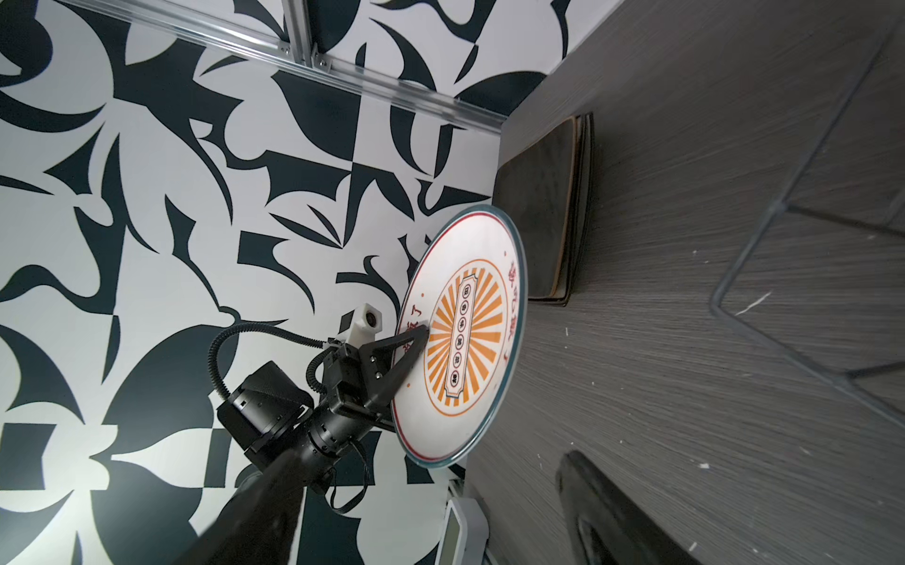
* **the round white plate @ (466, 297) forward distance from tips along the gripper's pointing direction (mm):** 182
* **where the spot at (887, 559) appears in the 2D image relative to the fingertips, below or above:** below
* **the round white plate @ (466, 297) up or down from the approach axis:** down
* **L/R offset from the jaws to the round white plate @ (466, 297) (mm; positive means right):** 33
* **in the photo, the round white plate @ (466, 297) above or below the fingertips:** above
